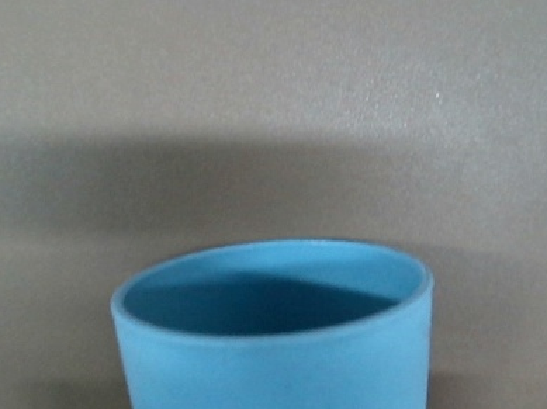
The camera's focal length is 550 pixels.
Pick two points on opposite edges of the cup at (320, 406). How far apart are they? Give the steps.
Real size: about 7.1 cm
Edges: (132, 406), (425, 406)
Size in the image = 425 - 132 = 293 px
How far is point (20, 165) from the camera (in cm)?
16.4
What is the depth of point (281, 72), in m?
0.158
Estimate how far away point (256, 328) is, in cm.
16.9
